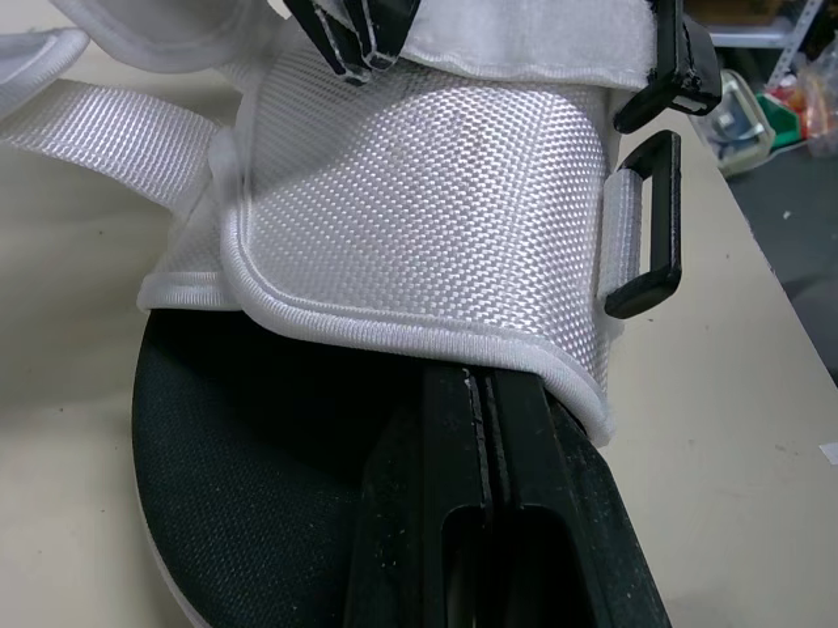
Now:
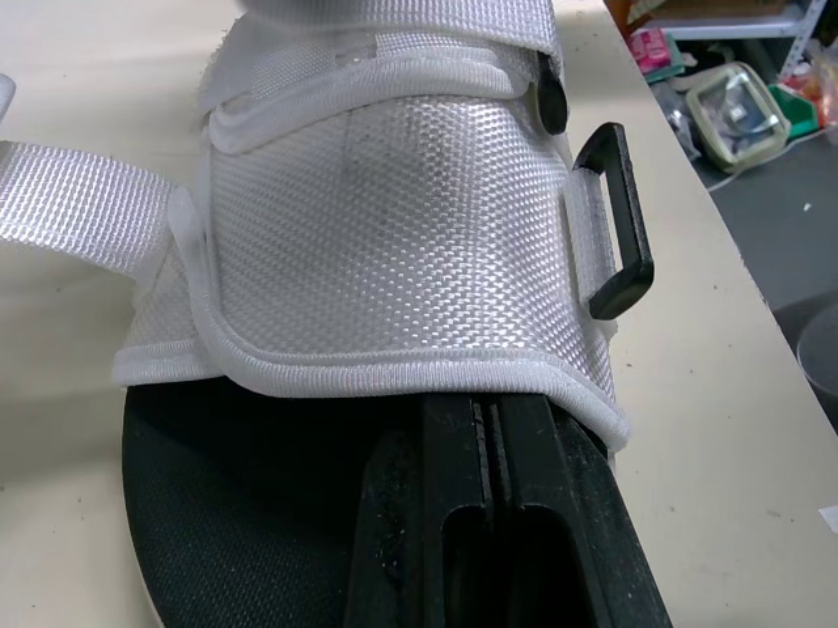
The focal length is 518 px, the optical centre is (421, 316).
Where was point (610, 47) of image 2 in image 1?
hidden
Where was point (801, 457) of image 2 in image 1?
[803, 399]
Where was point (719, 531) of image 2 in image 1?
[729, 459]
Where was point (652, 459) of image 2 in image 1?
[668, 396]
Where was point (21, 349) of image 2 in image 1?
[59, 277]
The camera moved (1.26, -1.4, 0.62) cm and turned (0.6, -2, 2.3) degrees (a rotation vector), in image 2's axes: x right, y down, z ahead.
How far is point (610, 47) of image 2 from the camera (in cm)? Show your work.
Same point in image 1: hidden, so can't triangulate
Depth ≈ 24.6 cm
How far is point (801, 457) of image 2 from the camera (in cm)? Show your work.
Same point in image 1: (803, 399)
Lens distortion: small
Without the rotation = (803, 399) rotated by (-0.6, 2, -2.3) degrees = (836, 391)
Shift in y = 391 − 457 = -66 px
Pixels from centre = 391 − 316 = 75 px
Depth = (focal length × move down − pixels from centre × move ahead) / shift = (518 × (-1.4) − 75 × 0.62) / (-66) = (-725.2 − 46.5) / (-66) = -771.7 / (-66) = 11.7 cm
